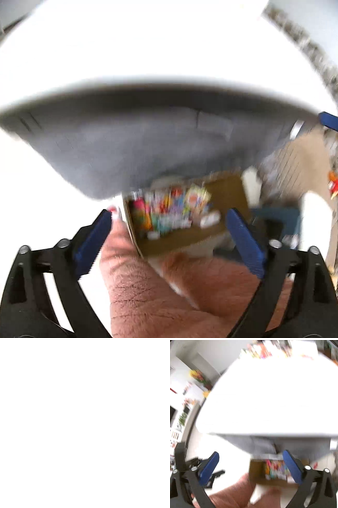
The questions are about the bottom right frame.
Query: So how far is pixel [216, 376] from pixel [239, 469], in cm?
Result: 390.3cm
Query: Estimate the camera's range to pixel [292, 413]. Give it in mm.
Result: 162mm
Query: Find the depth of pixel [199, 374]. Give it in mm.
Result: 1757mm
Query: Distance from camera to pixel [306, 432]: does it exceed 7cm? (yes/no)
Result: yes
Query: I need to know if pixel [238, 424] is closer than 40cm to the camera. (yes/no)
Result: yes
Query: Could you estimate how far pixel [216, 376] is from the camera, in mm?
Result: 3011mm
